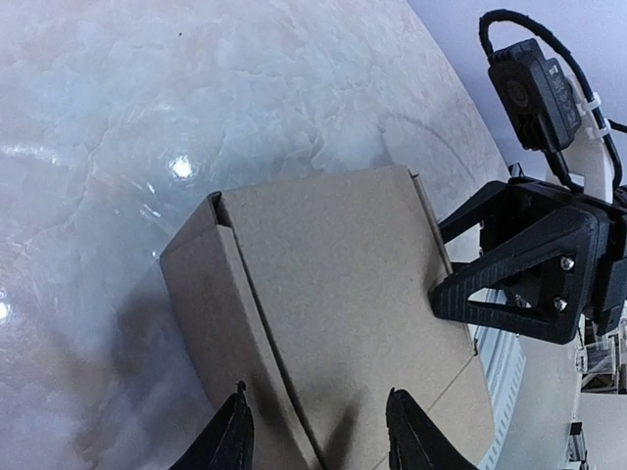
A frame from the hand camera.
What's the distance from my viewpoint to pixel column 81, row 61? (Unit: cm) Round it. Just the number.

12

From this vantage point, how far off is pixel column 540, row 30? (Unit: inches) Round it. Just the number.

5

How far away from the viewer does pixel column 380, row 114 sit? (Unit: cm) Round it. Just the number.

27

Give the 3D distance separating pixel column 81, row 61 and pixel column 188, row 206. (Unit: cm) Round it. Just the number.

9

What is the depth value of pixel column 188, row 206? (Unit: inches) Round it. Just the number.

6

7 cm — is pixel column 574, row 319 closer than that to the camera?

No

